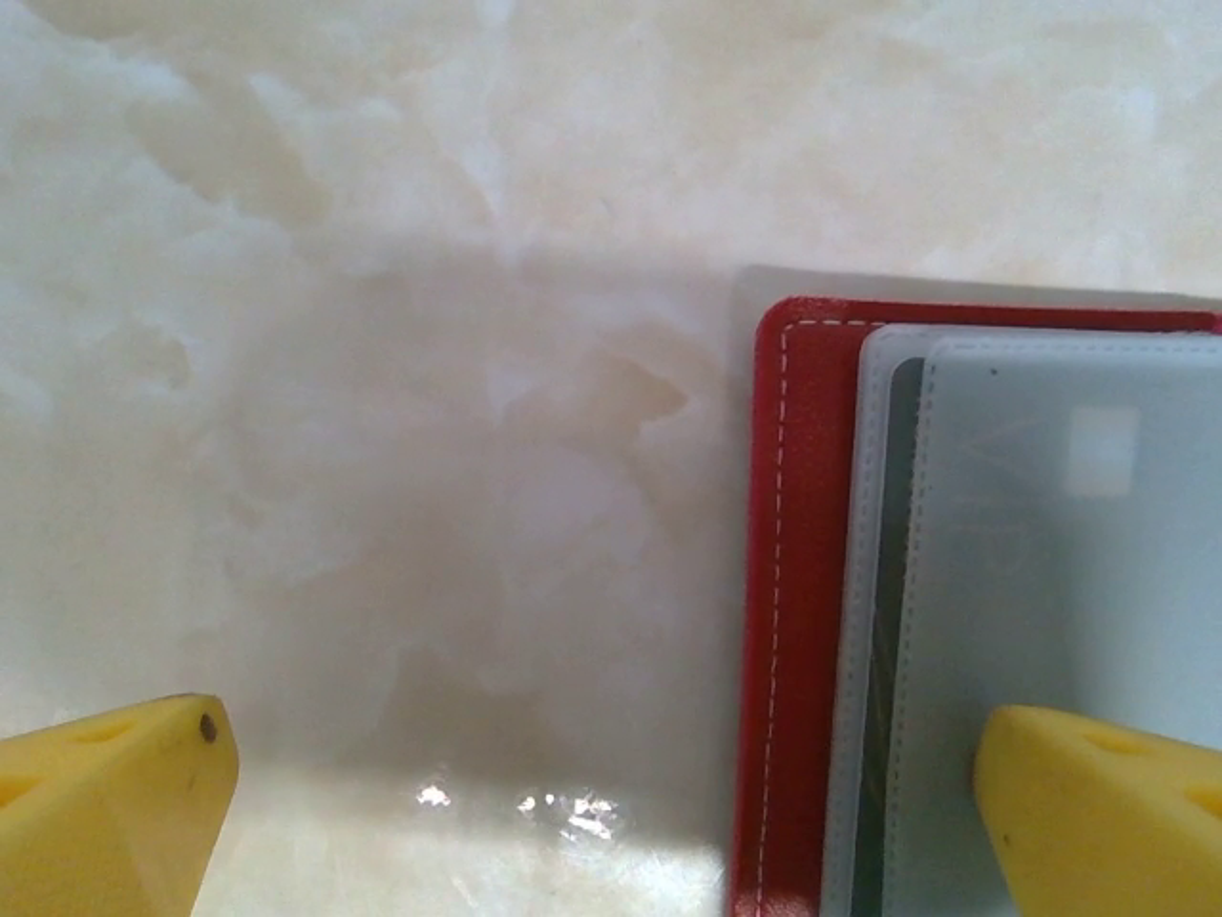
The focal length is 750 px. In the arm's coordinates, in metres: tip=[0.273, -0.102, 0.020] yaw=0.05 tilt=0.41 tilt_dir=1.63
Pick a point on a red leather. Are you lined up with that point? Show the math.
Red leather: pixel (808, 344)
Going straight down, the gripper lands at: (605, 707)
Offset right in the image ~ 0.026 m
Offset up in the image ~ 0.050 m
Image right, in the arm's axes = (cos(yaw), sin(yaw)) = (cos(0.05), sin(0.05)) = (0.999, 0.050)
Image up, in the arm's axes = (-sin(yaw), cos(yaw)) = (-0.050, 0.999)
Move = offset right * image right + offset up * image up = 0.026 * (0.999, 0.050) + 0.050 * (-0.050, 0.999) = (0.023, 0.051) m
Target = tip + move = (0.273, -0.102) + (0.023, 0.051) = (0.296, -0.051) m
Distance to move = sqrt(0.023**2 + 0.051**2) = 0.056 m
Lined up (within 0.02 m)? 0.056 >= 0.02, so no
